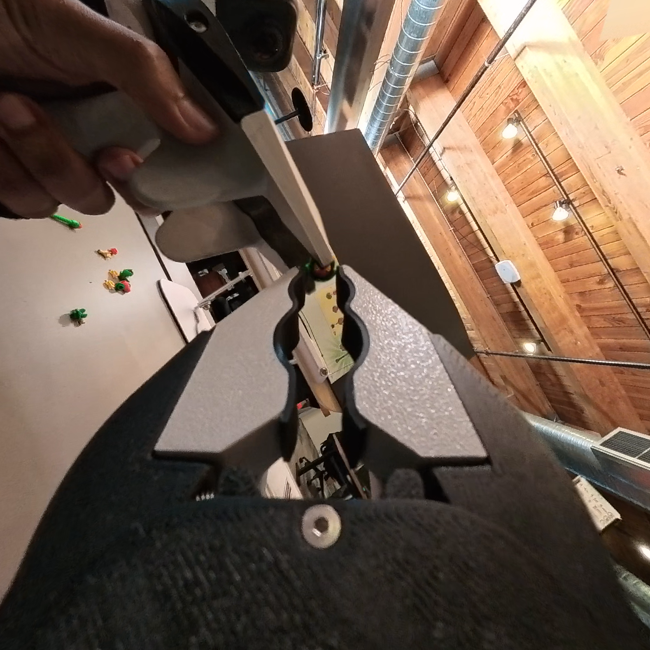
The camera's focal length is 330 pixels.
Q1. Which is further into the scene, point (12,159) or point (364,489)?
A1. Point (364,489)

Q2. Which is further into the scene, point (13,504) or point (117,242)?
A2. Point (117,242)

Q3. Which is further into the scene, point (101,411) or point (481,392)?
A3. Point (101,411)

